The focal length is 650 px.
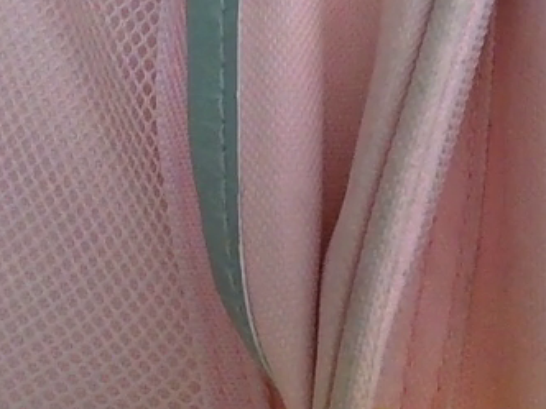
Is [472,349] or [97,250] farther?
[97,250]

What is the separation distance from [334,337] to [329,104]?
0.034m

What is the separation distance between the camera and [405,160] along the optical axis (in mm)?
80

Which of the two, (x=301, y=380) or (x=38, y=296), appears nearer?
(x=301, y=380)

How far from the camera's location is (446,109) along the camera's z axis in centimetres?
8.1

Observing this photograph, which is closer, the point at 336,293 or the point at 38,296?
the point at 336,293

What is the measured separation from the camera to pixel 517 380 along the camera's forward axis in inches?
3.40

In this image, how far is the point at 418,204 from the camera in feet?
0.262

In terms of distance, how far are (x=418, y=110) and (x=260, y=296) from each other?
0.033m

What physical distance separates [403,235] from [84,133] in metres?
0.074

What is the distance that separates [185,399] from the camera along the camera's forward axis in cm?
11.1

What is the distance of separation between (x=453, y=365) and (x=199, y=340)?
43mm

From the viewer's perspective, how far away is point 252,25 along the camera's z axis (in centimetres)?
9.4

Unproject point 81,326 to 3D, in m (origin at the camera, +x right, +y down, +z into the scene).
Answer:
(-0.034, 0.022, 0.119)

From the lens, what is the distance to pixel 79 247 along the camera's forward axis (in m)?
0.124

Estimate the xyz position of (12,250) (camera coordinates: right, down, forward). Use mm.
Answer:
(-49, 9, 125)

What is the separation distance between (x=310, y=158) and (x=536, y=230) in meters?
0.033

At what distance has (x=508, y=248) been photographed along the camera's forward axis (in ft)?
0.297

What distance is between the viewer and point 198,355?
11.2 centimetres

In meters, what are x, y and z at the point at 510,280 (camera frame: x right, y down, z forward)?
(0.034, 0.011, 0.090)
